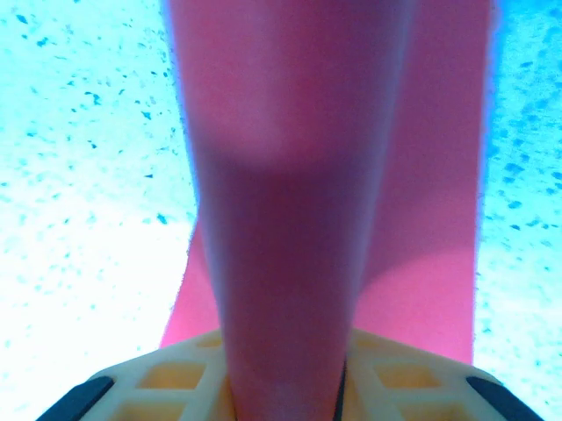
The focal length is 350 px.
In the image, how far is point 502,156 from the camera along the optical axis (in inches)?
4.30

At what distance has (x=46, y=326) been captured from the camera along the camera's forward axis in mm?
144

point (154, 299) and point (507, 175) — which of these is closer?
point (507, 175)

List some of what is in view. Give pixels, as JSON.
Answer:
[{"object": "red ridge", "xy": [299, 202]}]

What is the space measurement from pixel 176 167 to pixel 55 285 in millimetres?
73

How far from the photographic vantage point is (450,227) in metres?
0.118

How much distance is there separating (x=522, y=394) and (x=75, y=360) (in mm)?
190

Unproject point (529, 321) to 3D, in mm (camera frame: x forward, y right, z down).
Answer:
(128, 93, 40)

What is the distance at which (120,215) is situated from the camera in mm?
125

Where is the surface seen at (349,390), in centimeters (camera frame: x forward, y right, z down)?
(6.5, 1.3, 3.4)

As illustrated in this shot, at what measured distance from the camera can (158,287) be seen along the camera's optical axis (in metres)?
0.134

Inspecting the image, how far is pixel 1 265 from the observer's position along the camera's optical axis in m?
0.136

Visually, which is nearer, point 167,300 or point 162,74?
point 162,74

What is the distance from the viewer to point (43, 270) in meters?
0.135

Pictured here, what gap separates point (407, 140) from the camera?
0.356ft

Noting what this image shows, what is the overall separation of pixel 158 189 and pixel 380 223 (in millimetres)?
78

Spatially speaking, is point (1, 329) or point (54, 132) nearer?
point (54, 132)

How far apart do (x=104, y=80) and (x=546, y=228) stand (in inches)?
6.12
